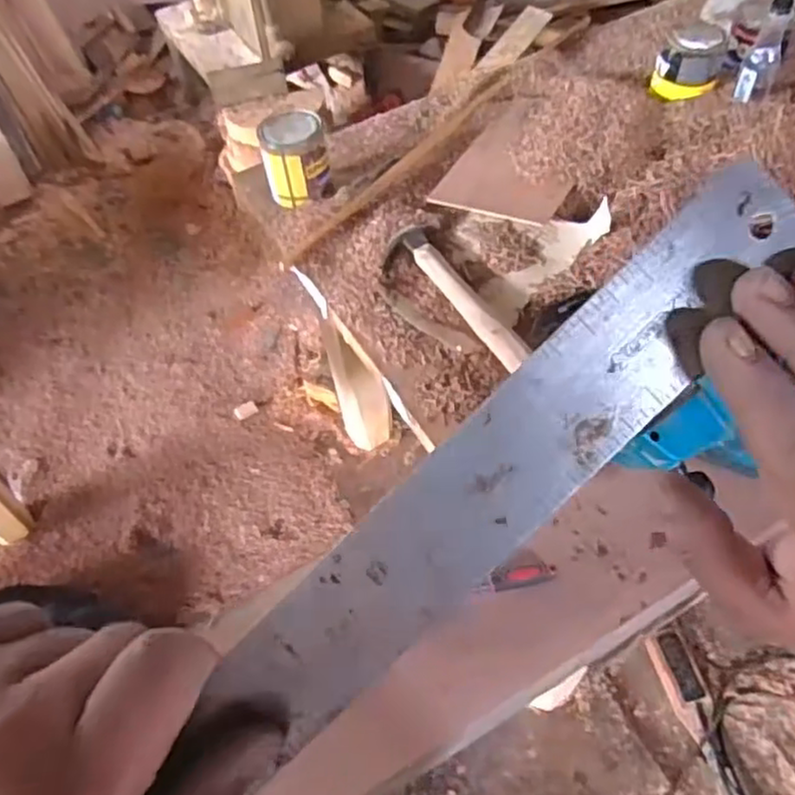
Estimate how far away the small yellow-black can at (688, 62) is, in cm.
117.1
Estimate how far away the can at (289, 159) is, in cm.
107.9
